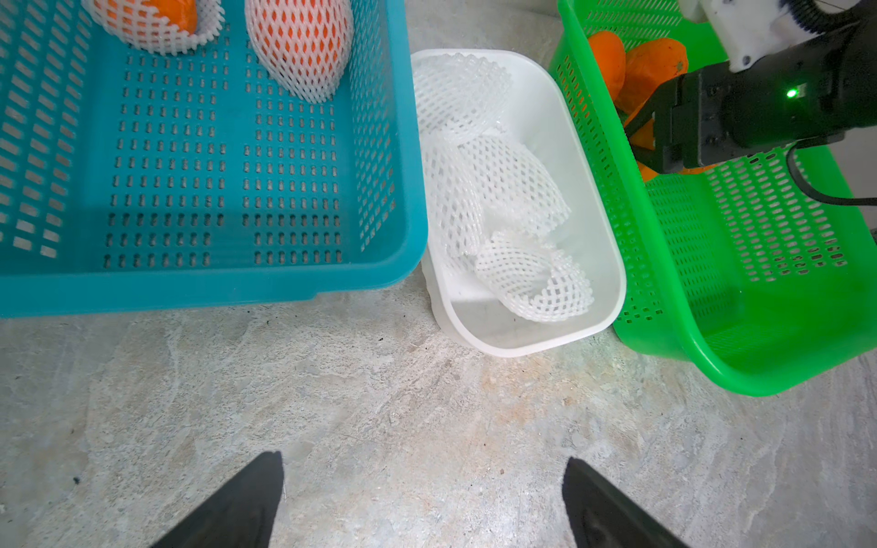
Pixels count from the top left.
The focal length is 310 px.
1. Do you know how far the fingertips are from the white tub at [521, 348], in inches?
5.3 in.
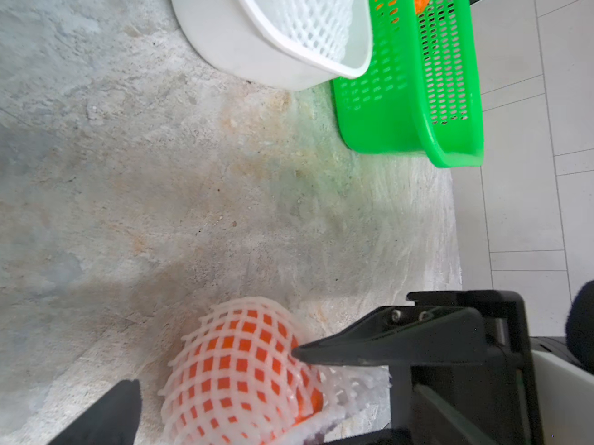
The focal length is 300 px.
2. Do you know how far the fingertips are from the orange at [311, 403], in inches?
2.2 in.
